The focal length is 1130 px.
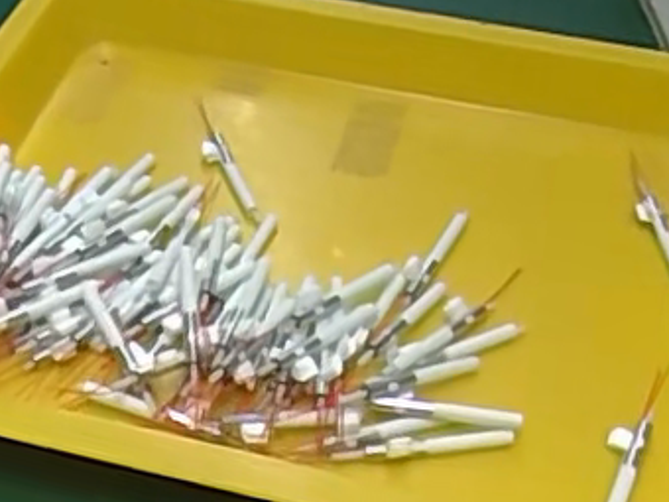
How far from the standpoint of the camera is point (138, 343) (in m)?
0.399

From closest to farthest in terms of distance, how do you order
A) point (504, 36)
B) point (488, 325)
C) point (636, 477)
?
point (636, 477), point (488, 325), point (504, 36)

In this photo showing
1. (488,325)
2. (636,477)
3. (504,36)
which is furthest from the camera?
(504,36)

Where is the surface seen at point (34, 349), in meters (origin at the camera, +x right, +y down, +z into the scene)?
(-0.106, 0.035, 0.393)

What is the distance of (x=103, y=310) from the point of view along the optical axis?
0.399 meters

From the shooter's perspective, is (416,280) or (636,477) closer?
(636,477)

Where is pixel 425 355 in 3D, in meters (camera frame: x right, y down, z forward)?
(0.032, 0.036, 0.400)

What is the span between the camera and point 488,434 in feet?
1.252

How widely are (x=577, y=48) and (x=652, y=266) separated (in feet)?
0.381

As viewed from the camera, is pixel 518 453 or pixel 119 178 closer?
pixel 518 453

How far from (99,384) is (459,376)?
0.124m

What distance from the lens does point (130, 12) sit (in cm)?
52.5

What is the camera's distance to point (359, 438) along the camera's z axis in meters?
0.376

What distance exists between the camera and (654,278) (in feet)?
1.447

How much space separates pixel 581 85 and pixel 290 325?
19.5cm

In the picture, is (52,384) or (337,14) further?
(337,14)

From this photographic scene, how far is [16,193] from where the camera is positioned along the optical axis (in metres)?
0.437

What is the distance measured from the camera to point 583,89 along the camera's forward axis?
1.672ft

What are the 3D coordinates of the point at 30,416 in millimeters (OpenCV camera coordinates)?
(-94, 51, 345)

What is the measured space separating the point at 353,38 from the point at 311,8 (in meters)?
0.024

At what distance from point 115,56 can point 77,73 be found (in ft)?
0.073

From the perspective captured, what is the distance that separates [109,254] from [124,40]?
0.153m

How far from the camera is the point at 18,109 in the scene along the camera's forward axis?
0.486 m
